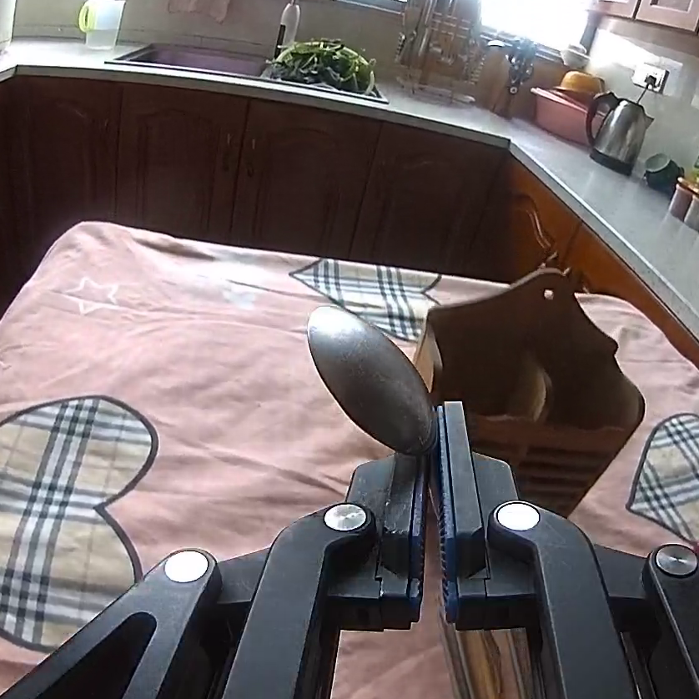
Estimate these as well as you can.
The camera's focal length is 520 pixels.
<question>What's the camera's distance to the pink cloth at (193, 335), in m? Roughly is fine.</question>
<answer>about 0.44m</answer>
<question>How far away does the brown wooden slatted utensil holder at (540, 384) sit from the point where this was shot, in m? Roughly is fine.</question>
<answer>about 0.30m</answer>
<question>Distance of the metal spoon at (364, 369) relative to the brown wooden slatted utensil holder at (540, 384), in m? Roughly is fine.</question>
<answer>about 0.22m</answer>
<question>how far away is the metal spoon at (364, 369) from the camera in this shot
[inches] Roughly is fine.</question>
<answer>about 4in</answer>
